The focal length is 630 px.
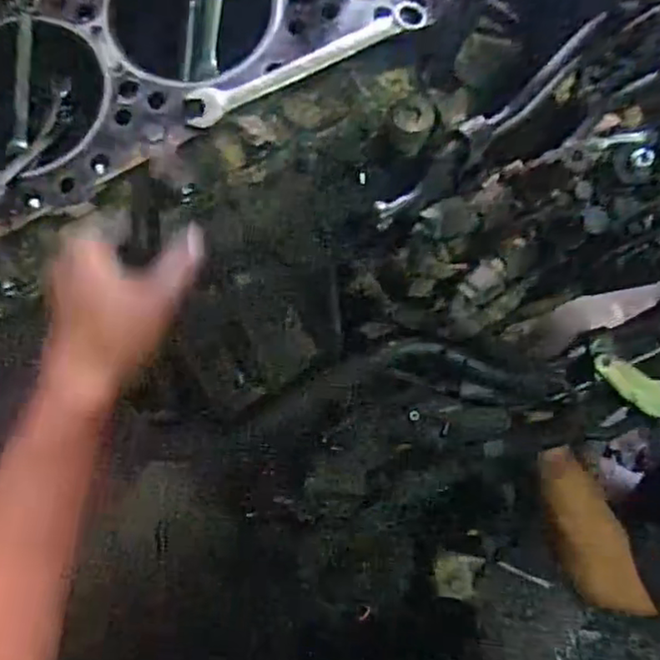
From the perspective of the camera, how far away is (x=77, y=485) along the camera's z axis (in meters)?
0.299

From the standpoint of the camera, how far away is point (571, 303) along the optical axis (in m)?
0.611

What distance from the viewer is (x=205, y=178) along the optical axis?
515 mm

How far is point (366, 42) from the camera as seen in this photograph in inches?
20.49

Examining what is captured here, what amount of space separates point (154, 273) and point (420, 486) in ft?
1.399

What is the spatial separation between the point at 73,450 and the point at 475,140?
1.270ft

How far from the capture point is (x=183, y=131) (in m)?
0.502

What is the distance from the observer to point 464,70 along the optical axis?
0.612 meters

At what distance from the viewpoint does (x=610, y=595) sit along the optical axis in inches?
27.47

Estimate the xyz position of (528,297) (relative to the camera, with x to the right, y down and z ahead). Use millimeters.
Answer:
(170, -23, 600)

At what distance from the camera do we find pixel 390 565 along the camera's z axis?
0.678m

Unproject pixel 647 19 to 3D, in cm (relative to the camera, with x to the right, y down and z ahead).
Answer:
(23.6, -23.4, 55.5)

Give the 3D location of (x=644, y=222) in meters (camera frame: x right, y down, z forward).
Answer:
(0.250, -0.082, 0.572)

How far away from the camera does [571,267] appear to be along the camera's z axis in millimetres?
590
